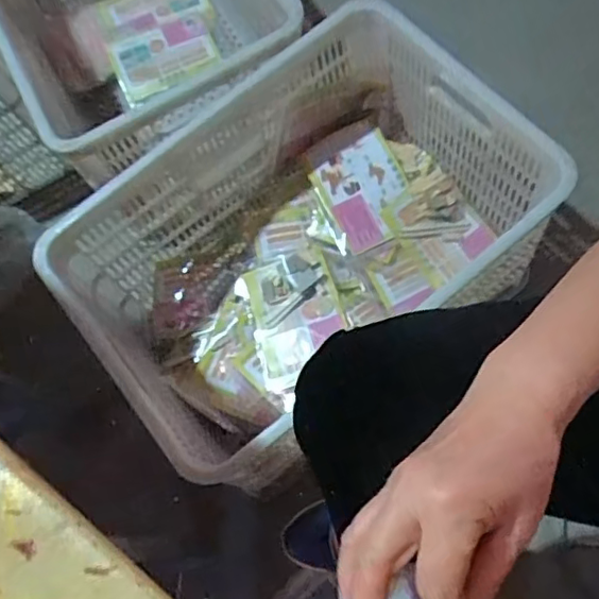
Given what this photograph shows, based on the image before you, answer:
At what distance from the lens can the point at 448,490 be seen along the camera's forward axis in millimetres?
290

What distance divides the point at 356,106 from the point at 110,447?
0.714 meters

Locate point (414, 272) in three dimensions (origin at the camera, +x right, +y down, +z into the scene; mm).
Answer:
(186, -43, 1039)

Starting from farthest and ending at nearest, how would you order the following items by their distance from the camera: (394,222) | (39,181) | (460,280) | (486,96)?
(39,181) → (394,222) → (486,96) → (460,280)

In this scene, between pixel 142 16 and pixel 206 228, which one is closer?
pixel 206 228

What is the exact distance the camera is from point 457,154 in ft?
3.462

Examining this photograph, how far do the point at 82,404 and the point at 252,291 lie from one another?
356 mm

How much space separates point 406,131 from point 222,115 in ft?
1.143

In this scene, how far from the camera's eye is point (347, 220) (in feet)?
3.487

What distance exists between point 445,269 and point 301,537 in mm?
489

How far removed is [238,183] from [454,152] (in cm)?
36.0

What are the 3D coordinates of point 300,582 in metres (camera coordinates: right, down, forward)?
(0.001, 0.378, 0.850)

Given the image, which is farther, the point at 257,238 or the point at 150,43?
the point at 150,43

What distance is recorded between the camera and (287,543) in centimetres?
80.5

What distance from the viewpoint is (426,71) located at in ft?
3.228

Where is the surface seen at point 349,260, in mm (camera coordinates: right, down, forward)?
(82, -63, 1050)

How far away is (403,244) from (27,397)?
652mm

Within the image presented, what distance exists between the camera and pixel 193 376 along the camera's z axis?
1059 millimetres

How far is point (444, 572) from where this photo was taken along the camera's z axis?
0.941 feet

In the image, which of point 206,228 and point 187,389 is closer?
point 187,389

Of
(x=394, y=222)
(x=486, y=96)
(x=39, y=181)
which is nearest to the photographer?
(x=486, y=96)

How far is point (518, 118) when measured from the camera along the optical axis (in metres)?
0.913

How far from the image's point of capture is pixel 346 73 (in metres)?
1.055
